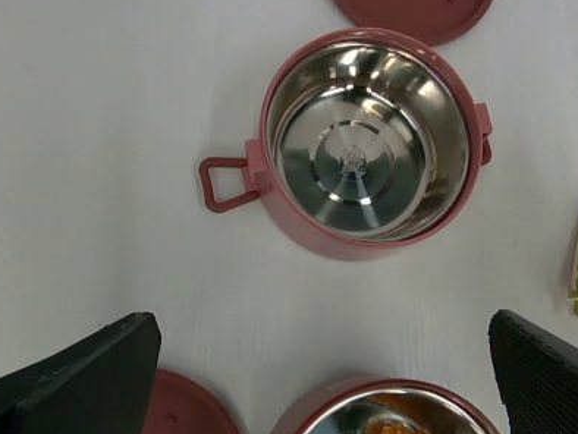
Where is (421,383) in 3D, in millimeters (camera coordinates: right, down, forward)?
(74, 92, 310)

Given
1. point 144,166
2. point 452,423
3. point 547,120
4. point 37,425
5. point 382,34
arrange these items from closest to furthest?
1. point 37,425
2. point 452,423
3. point 382,34
4. point 144,166
5. point 547,120

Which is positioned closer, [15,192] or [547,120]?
[15,192]

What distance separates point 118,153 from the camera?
40.5 cm

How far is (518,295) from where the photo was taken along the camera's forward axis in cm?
41.9

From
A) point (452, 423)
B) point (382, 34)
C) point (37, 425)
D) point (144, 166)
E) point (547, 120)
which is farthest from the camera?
point (547, 120)

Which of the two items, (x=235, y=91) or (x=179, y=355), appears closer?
(x=179, y=355)

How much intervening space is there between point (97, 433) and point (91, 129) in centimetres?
32.8

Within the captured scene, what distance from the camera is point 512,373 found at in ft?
0.421

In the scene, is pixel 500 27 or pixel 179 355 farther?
pixel 500 27

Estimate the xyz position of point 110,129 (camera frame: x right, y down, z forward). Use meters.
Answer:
(-0.124, -0.060, 0.408)

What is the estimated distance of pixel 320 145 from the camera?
1.358 feet

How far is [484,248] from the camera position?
1.388ft

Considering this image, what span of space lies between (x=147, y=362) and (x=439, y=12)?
0.401 m

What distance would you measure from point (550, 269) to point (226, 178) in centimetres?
25.3

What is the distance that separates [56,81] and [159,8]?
9.1 cm

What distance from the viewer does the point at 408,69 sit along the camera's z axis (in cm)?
38.9

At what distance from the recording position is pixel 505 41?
1.510 feet

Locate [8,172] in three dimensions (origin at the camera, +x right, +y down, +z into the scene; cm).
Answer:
(-18.8, -3.0, 39.4)

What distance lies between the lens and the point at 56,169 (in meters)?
0.398

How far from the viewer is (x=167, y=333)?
38.4cm

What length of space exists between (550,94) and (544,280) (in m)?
0.151

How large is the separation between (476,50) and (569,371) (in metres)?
0.405
